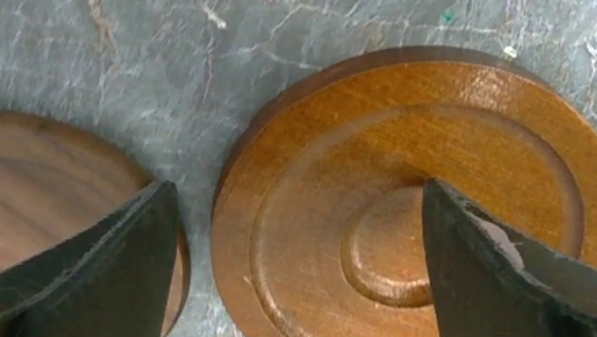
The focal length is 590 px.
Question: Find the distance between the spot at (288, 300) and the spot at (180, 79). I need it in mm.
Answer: 70 millimetres

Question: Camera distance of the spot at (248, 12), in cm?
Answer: 13.6 centimetres

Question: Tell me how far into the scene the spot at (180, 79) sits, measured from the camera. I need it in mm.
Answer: 144 millimetres

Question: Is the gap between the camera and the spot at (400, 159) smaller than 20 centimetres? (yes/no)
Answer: yes

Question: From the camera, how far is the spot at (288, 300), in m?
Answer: 0.170 metres

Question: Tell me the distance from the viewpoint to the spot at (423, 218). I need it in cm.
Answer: 15.0 centimetres

